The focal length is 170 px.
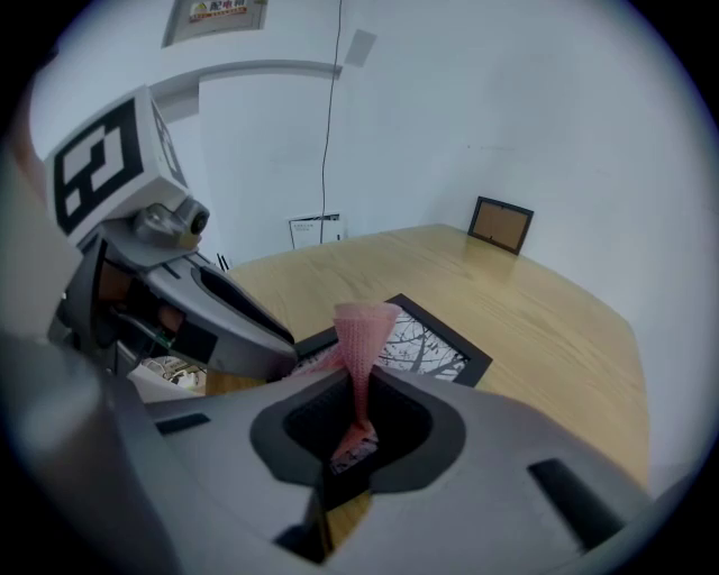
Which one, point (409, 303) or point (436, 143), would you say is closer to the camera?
point (409, 303)

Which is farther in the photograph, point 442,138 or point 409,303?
point 442,138

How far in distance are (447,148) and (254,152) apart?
2.622 ft

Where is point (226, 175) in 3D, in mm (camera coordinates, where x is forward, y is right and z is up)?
(579, -619, 503)

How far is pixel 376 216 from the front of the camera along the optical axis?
78.8 cm

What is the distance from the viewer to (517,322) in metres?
0.159

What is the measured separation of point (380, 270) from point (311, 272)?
4.21 inches

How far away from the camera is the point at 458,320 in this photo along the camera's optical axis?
6.70 inches

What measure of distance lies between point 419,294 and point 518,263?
0.931 feet

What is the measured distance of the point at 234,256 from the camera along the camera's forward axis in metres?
0.784

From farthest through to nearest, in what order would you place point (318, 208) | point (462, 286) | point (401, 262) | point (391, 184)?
point (318, 208), point (391, 184), point (401, 262), point (462, 286)

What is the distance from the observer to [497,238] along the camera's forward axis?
0.356 metres

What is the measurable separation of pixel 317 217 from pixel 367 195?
29.8 cm

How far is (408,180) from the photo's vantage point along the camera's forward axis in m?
0.564

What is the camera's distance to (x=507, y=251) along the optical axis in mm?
339

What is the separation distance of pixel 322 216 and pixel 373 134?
490mm

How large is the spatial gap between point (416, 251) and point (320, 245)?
198 mm

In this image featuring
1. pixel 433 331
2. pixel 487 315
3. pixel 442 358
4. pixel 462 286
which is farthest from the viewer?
pixel 462 286

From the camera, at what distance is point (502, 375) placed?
11.2 cm

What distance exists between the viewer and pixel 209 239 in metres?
0.681

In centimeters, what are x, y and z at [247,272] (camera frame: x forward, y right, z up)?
(26.2, -19.5, 2.1)

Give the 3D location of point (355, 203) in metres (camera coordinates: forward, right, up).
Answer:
(0.912, -0.029, 0.461)

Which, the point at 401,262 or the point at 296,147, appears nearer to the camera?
the point at 401,262
